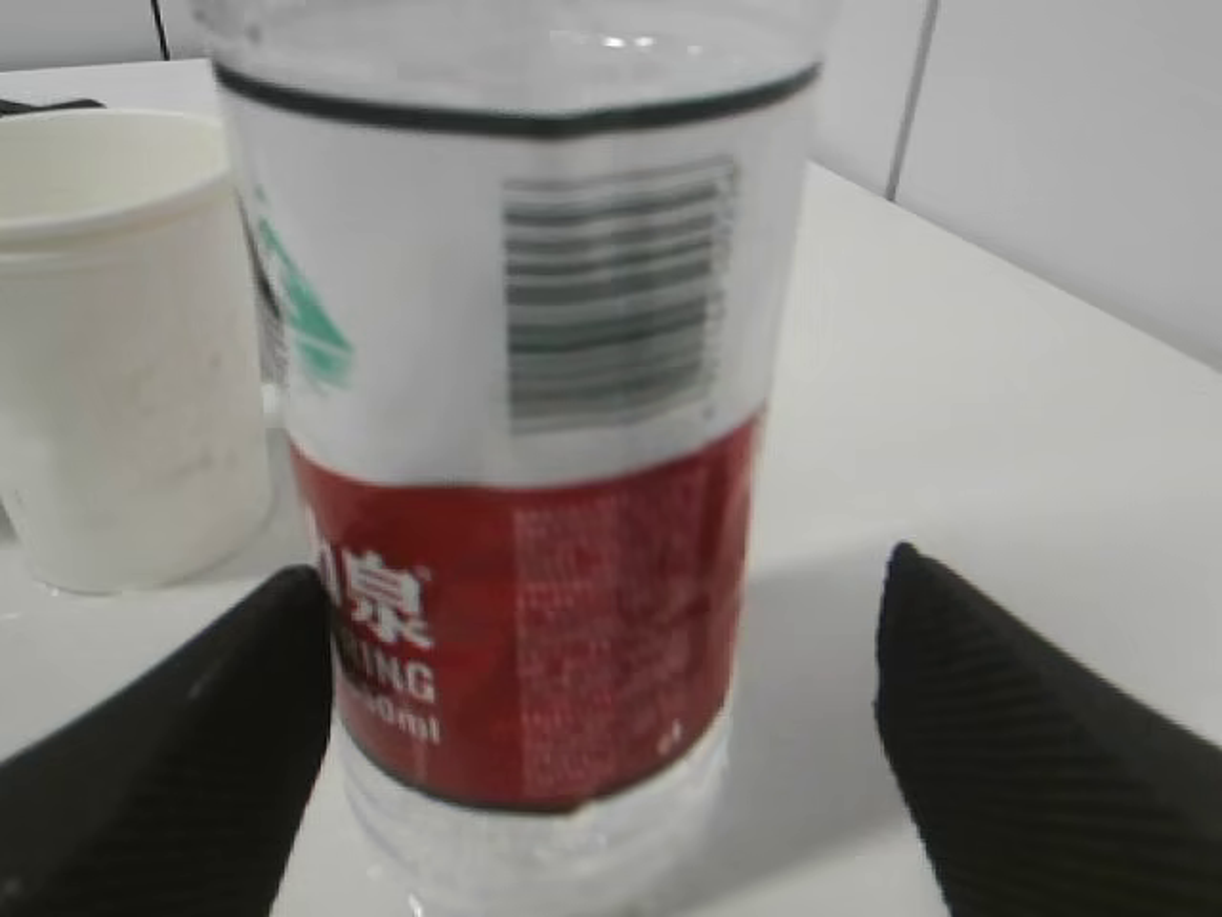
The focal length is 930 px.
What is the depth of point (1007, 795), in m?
0.088
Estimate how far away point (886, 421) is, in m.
0.284
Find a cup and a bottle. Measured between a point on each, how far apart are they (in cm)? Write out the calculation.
Cup: pixel (100, 476), depth ≈ 20.0 cm
Bottle: pixel (524, 205), depth ≈ 8.4 cm
Difference in the image plane ≈ 10.5 cm
Depth difference = 20.0 − 8.4 = 11.6 cm
Straight-line distance = √(difference in the image plane² + depth difference²) = √(10.5² + 11.6²) = 15.6 cm
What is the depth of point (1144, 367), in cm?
31.4
